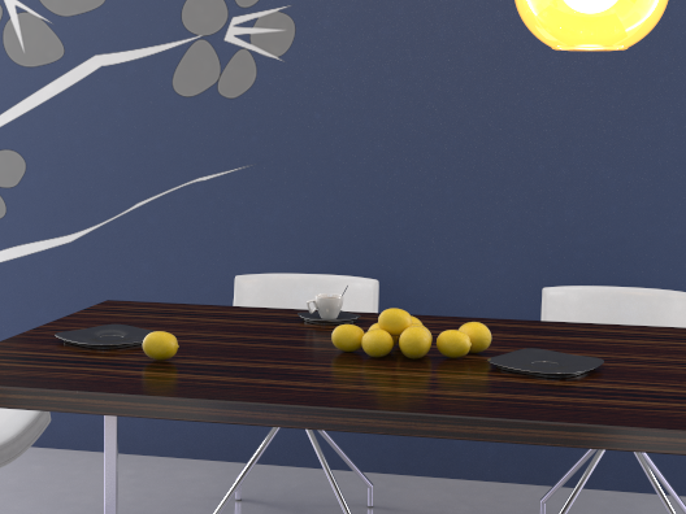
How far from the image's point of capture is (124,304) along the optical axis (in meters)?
3.51

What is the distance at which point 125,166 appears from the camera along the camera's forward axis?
454cm

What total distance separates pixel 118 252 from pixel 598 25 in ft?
8.43

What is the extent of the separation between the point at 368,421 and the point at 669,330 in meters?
1.25

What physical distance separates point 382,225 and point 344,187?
203 millimetres

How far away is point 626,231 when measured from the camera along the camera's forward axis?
13.7 feet

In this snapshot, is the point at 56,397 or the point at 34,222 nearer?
the point at 56,397

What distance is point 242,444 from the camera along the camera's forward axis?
15.0ft

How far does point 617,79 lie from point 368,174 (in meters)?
0.98

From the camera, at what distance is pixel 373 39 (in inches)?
169

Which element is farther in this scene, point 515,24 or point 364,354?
point 515,24

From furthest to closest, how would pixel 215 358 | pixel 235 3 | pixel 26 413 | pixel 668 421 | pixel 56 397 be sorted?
pixel 235 3, pixel 26 413, pixel 215 358, pixel 56 397, pixel 668 421

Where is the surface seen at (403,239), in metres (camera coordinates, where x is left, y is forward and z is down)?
(-0.23, 4.36, -0.07)

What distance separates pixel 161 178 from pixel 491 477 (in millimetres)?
1705

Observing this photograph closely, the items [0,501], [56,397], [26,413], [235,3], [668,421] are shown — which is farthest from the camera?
[235,3]

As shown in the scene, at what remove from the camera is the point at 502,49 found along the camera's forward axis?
13.8 feet

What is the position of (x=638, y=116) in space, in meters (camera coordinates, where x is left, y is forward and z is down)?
(-1.07, 4.14, -0.51)

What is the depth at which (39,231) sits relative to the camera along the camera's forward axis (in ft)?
15.2

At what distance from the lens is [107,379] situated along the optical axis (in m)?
2.52

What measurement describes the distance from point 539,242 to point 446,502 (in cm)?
100

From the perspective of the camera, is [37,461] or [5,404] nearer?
[5,404]

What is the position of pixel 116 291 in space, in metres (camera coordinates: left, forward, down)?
(0.90, 4.61, 0.13)

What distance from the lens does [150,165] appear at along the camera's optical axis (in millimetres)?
4524
